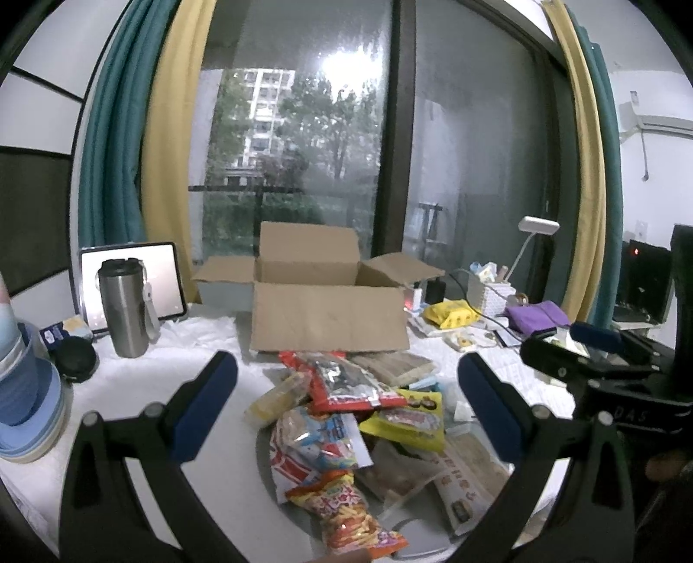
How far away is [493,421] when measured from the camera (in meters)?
0.072

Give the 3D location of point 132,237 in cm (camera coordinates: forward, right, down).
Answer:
(43.8, -46.3, -9.1)

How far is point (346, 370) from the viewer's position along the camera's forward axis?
27.6 cm

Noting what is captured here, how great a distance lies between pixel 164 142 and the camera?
40.2cm

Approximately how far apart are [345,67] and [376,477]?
908 mm

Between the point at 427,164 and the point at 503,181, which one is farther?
the point at 503,181

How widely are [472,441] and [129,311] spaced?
0.509 meters

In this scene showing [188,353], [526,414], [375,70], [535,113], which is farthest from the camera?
[535,113]

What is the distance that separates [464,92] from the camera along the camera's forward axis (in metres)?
0.682

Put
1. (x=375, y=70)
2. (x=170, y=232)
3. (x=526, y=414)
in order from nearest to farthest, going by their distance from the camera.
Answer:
(x=526, y=414), (x=170, y=232), (x=375, y=70)

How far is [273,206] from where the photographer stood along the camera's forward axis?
69.9cm

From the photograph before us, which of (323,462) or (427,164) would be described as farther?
(427,164)

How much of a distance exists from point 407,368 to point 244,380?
9.46 inches

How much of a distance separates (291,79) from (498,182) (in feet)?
2.614

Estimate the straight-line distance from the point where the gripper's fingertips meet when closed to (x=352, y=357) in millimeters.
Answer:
293

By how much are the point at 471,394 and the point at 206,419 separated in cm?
10.0

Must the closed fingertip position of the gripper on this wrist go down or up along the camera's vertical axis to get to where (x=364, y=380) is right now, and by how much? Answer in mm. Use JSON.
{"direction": "down", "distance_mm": 70}

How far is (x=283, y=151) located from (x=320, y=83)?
0.779ft

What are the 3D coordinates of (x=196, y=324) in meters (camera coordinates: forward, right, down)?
(0.480, -0.305, 0.093)

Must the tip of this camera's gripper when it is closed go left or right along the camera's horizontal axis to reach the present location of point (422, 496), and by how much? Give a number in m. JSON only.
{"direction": "right", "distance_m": 0.078}

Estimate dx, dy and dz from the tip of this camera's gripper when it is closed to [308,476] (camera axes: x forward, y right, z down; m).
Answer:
(0.055, -0.032, 0.138)

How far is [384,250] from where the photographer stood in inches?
29.26

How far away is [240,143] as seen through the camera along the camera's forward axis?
2.014ft

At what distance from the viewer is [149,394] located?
26.7 cm

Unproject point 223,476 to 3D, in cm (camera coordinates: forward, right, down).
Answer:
(19.0, -12.2, 19.7)

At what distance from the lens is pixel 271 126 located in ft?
2.038

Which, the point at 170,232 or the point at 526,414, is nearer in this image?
the point at 526,414
